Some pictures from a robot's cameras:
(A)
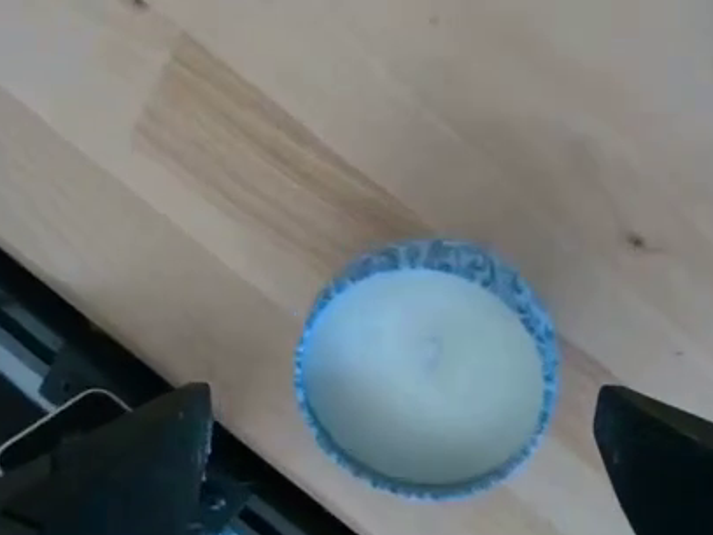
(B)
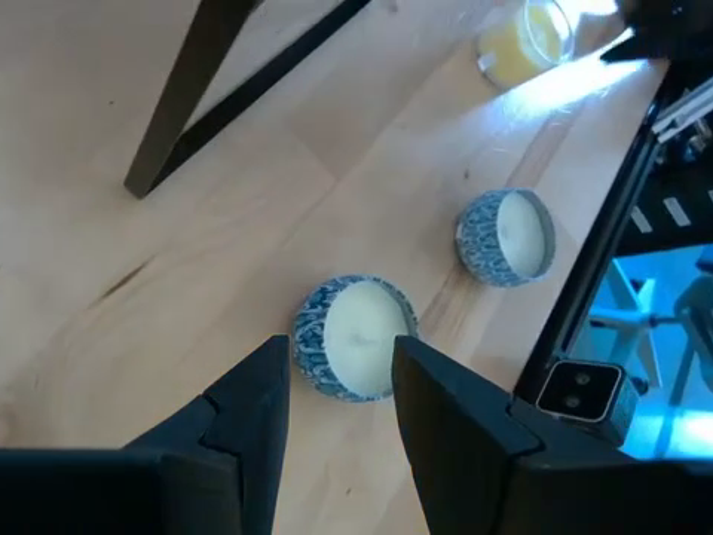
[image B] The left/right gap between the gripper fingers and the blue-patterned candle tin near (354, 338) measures 0.018 m to the right.
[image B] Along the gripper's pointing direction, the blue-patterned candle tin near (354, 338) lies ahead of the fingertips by 0.111 m.
